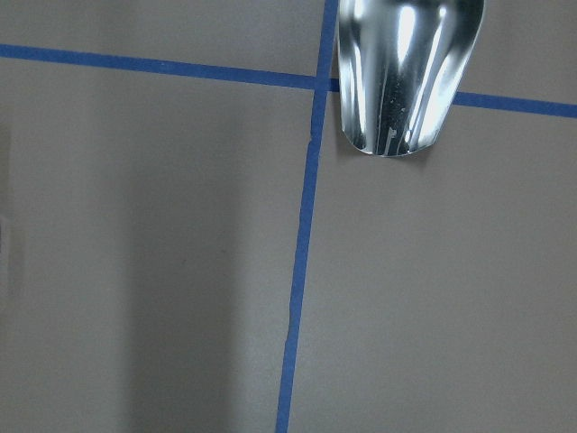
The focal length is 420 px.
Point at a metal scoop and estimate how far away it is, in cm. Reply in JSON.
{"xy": [406, 50], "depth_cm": 29.3}
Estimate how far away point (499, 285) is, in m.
0.332
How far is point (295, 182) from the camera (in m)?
0.328
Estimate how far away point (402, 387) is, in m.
0.340
